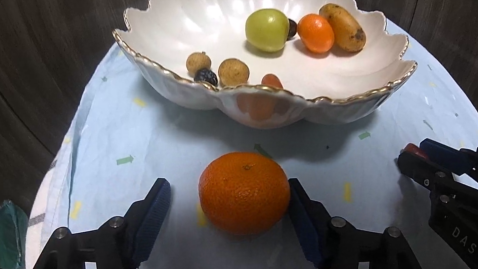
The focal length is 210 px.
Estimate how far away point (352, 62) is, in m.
0.187
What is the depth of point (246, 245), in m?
0.103
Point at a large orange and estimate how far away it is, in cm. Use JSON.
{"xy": [244, 193], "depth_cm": 8.7}
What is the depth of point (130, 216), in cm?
7.8
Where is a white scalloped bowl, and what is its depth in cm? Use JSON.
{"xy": [262, 115], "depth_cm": 9.8}
